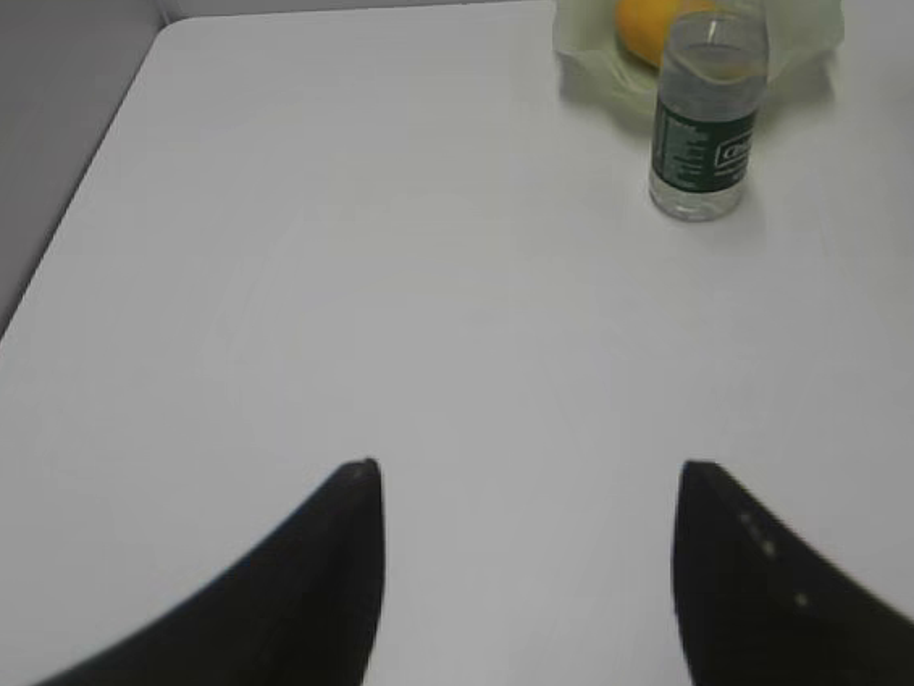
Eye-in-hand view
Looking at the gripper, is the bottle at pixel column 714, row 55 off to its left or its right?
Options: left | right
right
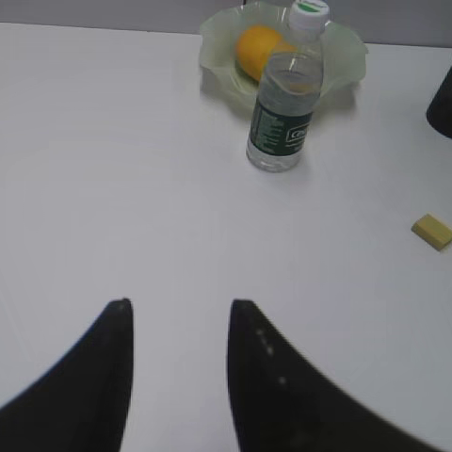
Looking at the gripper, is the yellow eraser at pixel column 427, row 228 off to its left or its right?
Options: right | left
right
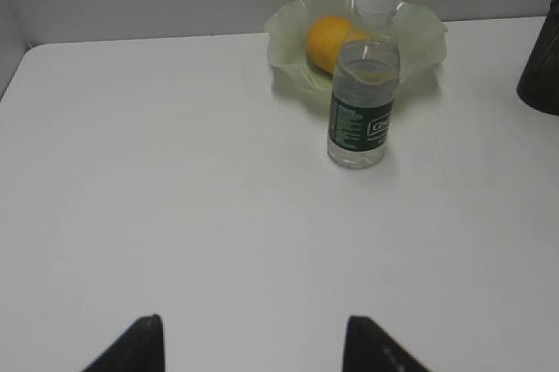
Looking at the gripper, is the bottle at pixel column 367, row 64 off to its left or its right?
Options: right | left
right
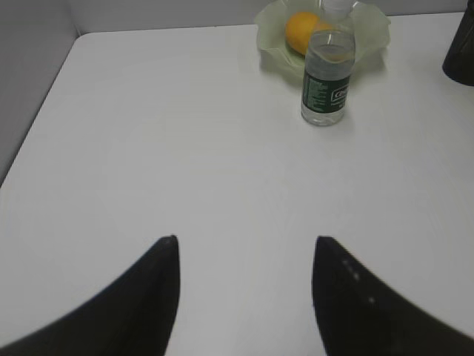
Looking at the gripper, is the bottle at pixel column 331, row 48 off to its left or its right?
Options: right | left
right
